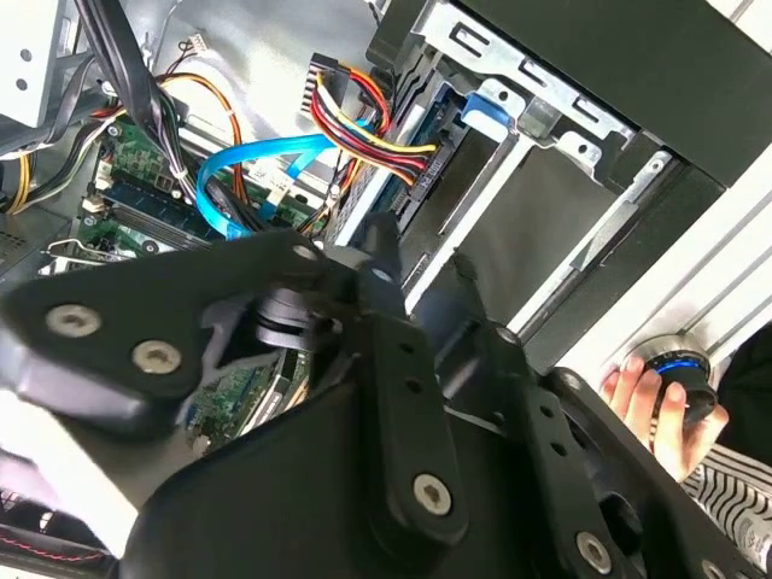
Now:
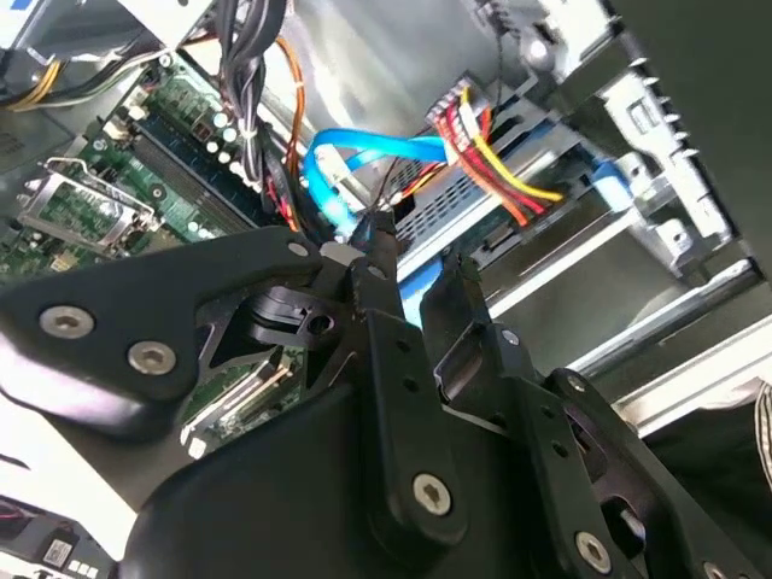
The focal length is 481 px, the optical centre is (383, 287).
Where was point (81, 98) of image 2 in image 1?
[62, 184]
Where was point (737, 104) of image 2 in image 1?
out of view
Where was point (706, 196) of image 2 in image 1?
[580, 97]
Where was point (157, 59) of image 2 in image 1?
[106, 132]
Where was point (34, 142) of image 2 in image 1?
[37, 235]
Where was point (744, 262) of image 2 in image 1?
[661, 154]
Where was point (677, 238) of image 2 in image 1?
[583, 149]
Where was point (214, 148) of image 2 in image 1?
[177, 195]
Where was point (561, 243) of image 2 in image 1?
[466, 190]
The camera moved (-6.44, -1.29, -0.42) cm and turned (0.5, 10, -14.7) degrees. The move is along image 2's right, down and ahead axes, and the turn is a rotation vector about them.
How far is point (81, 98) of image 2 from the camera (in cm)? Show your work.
In image 1: (62, 184)
Lens distortion: small
Corrected for the turn = (62, 184) rotated by (-0.5, -10, 14.7) degrees = (-31, 73)
Disparity in x = -31 - 81 = -112 px
Pixels from centre = -31 - 383 = -414 px
Depth = (focal length * move right - pixels from centre * move ahead) / disparity = (481 * (-6.44) - (-414) * (-0.42)) / (-112) = (-3097.64 - 173.88) / (-112) = -3271.52 / (-112) = 29.2 cm
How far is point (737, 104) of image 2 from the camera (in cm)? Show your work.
In image 1: out of view, so can't triangulate
Depth: about 14.6 cm
